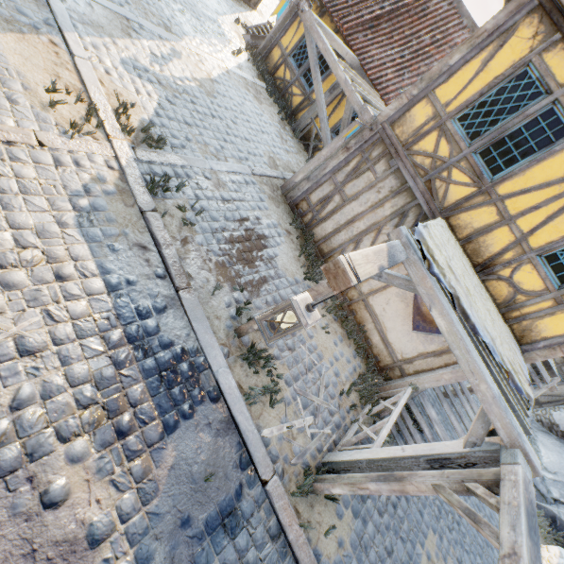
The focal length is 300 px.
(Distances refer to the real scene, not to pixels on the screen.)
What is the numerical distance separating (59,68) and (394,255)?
242 inches

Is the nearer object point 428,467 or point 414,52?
point 428,467

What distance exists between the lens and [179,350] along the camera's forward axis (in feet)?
14.3

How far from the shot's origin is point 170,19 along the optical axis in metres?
8.23

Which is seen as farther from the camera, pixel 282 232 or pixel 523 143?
pixel 282 232

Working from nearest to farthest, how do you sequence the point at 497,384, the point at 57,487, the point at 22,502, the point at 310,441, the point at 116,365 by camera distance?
the point at 22,502 < the point at 57,487 < the point at 116,365 < the point at 497,384 < the point at 310,441

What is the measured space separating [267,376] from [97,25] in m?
7.77

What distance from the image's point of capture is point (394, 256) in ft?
10.8

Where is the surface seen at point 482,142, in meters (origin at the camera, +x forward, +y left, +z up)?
(5.66, -3.72, 2.60)

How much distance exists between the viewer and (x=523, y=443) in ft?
11.6

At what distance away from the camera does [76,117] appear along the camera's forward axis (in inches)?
188

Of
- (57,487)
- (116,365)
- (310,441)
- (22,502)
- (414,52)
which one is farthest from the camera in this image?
(414,52)

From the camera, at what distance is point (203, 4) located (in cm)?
1027

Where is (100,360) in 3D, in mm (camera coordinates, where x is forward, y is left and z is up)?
(3588, 2172, -937)

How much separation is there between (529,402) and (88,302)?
625cm

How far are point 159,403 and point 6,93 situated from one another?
15.7 feet

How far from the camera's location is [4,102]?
160 inches

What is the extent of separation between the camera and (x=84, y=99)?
504cm

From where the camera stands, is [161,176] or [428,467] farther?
[161,176]

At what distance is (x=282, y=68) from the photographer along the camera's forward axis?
11024 mm

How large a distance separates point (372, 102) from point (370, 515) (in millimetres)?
8947

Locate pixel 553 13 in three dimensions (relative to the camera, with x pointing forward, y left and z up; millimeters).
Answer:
(4827, -4298, 4259)

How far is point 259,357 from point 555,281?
17.8 ft
